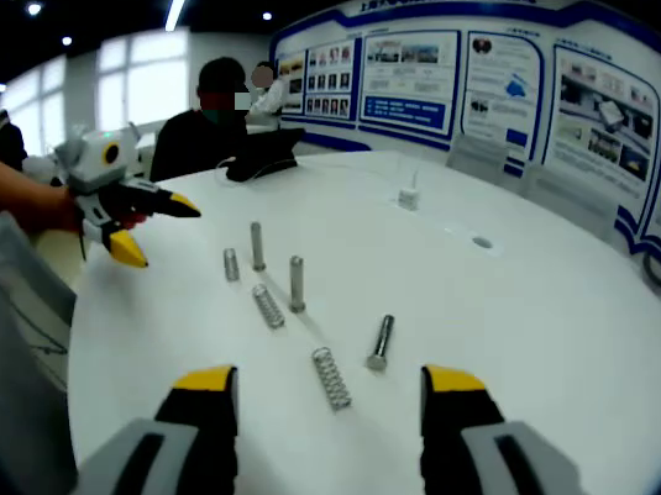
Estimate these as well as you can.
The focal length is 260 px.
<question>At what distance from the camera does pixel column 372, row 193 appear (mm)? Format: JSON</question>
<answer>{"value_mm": 574}</answer>
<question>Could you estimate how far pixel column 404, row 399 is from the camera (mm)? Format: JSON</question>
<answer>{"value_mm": 169}</answer>
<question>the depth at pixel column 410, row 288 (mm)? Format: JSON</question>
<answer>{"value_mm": 290}</answer>
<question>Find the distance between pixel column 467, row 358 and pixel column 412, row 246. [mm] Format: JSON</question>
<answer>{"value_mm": 203}</answer>
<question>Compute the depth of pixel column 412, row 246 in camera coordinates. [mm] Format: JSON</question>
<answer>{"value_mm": 375}</answer>
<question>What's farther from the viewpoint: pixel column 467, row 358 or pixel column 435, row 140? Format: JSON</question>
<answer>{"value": "pixel column 435, row 140"}</answer>
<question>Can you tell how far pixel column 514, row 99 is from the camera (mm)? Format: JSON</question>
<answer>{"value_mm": 1365}</answer>
